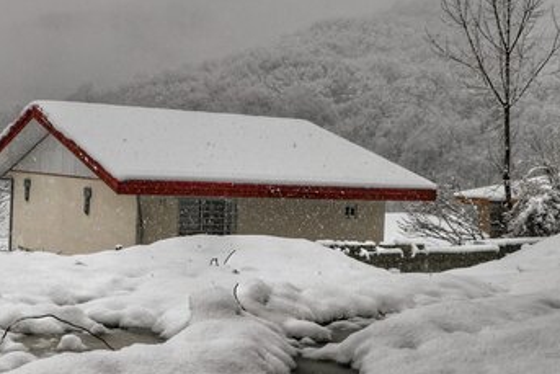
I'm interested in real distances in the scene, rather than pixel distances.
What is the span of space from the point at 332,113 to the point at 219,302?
55.2 metres

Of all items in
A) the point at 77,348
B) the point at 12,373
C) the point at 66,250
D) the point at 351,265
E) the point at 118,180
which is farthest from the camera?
the point at 66,250

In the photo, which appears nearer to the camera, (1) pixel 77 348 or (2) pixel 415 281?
(1) pixel 77 348

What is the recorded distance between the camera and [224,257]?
8.98m

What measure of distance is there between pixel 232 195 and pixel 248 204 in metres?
1.21

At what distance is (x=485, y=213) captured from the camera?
26.5 m

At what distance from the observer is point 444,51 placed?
58.4 ft

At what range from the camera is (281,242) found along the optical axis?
9834 millimetres

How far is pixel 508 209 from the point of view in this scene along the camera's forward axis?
16.6 meters

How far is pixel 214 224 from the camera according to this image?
16013mm

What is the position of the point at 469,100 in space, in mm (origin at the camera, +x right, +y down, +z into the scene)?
(15110, -7014, 57858)

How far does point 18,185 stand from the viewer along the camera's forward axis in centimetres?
1918

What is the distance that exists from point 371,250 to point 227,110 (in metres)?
51.6

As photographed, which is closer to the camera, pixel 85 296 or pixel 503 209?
pixel 85 296

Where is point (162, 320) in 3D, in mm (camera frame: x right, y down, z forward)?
(-1052, 1198, 6057)

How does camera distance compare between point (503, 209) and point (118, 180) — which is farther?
point (503, 209)

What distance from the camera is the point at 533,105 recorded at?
52.1 m

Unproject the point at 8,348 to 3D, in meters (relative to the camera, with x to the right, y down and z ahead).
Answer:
(-2.04, 1.22, 4.97)

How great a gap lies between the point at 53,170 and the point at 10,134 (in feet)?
4.83

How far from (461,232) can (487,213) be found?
30.3 feet

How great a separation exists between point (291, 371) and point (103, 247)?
11.4 meters

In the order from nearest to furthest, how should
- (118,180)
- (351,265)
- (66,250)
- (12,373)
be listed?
(12,373)
(351,265)
(118,180)
(66,250)

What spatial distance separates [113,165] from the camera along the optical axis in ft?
46.0
